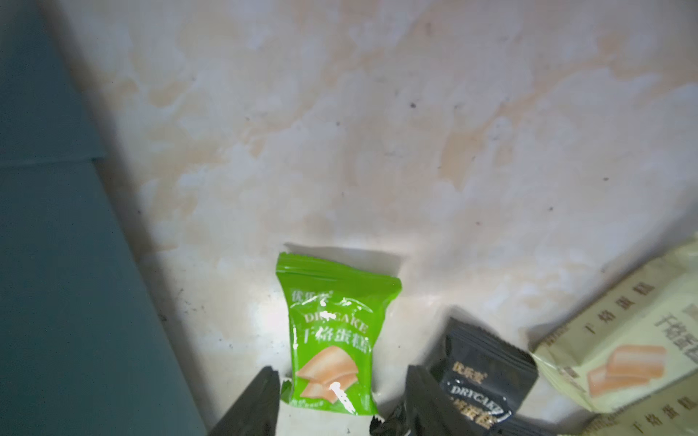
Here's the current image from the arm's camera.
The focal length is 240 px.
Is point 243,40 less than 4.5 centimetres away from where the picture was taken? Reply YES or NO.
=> NO.
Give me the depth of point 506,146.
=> Point 506,146 sits about 9.0 centimetres away.
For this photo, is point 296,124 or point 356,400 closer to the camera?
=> Going with point 296,124.
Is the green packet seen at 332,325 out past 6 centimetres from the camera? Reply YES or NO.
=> YES.
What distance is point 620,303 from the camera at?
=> Roughly 10.6 centimetres.
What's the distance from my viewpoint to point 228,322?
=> Around 12.4 centimetres.
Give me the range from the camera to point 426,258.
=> About 10.7 centimetres.
